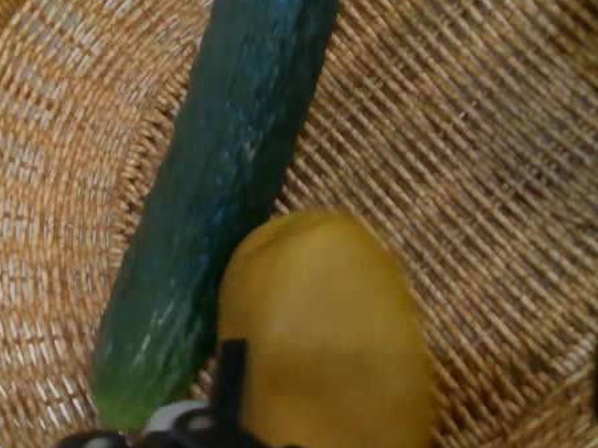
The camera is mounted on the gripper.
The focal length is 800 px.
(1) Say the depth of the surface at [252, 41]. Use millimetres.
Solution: 240 mm.
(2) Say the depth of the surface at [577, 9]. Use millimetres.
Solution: 266 mm.
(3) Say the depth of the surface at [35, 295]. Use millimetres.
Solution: 289 mm.
